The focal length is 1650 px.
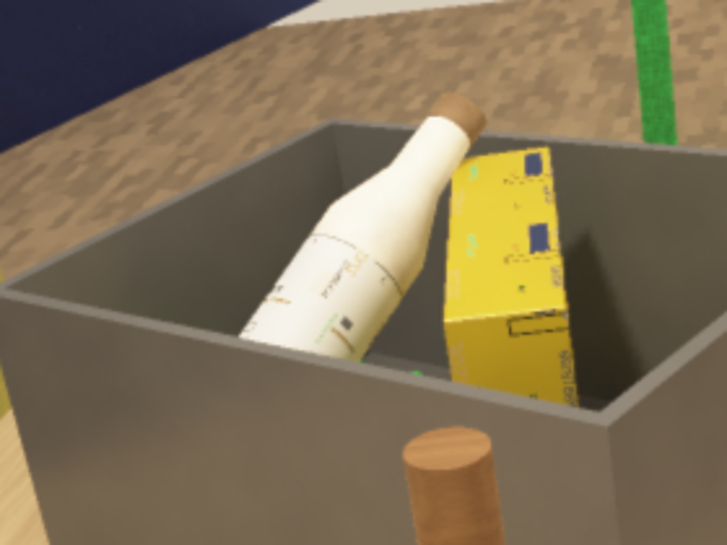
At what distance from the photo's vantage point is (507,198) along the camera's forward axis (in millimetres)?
865

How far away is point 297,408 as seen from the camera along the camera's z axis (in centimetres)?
76.2

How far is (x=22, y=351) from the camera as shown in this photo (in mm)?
895

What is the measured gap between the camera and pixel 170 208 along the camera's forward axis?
3.242ft

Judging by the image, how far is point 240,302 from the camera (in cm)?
104.4

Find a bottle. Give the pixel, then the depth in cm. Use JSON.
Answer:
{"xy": [367, 245], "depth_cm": 87.0}

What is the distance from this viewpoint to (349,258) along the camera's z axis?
866 millimetres

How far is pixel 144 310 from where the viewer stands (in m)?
0.982
